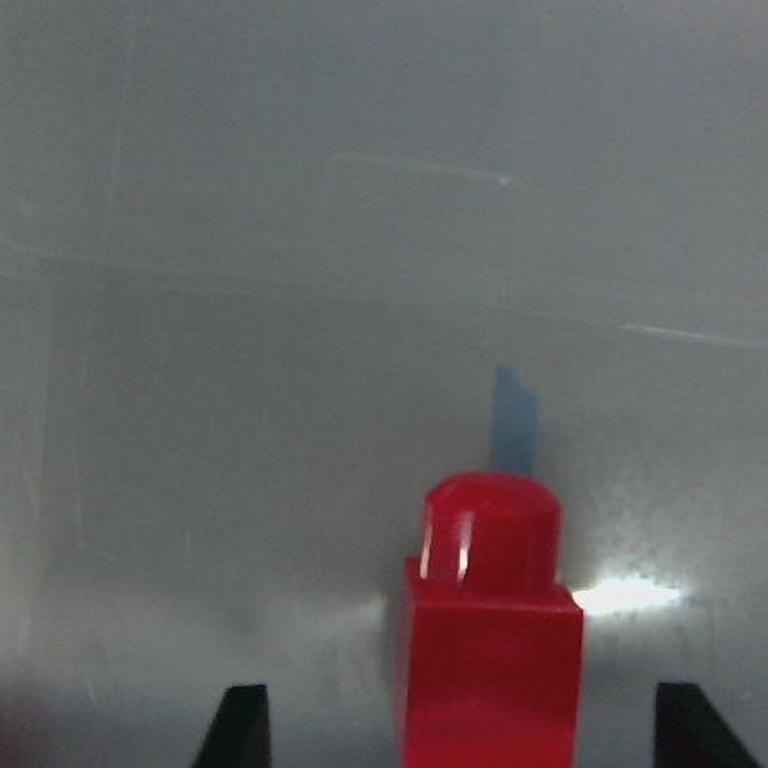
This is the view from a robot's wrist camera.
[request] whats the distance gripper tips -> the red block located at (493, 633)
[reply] That's about 2.2 cm.
